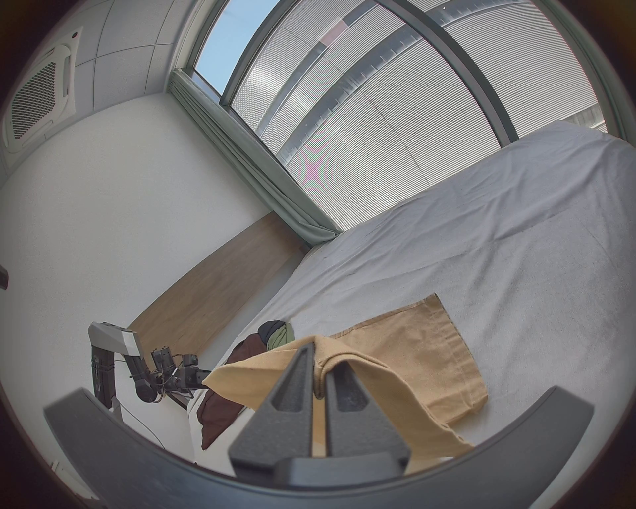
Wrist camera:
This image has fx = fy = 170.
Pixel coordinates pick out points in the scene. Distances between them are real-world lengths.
The vector from the spot at pixel x=407, y=152 to the spot at pixel x=294, y=147 has a length of 80 cm.
The vector from the spot at pixel x=389, y=291 to the spot at pixel x=190, y=169 has a length of 156 cm.
The vector from the spot at pixel x=234, y=151 to the spot at pixel x=384, y=304 has a length of 148 cm.
From the viewpoint of this photo, the spot at pixel x=294, y=147 is 118 cm away.
The distance from the camera to the spot at pixel x=389, y=291 comes out to 42 cm.
The spot at pixel x=190, y=169 appears at a camera distance of 109 cm.
The spot at pixel x=234, y=151 is at a depth of 118 cm.
